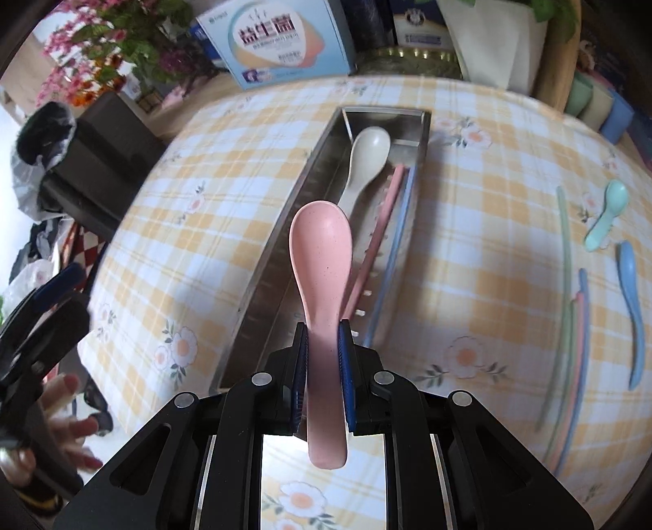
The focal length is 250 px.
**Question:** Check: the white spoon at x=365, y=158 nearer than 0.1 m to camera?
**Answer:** no

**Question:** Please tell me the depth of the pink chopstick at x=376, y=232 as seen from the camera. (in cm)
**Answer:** 19.9 cm

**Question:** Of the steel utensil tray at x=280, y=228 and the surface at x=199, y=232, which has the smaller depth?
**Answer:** the steel utensil tray at x=280, y=228

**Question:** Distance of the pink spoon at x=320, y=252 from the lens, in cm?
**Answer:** 14.0 cm

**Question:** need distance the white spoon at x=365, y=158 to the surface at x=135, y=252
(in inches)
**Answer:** 13.2 in

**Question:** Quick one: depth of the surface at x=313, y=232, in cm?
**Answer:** 14.4 cm

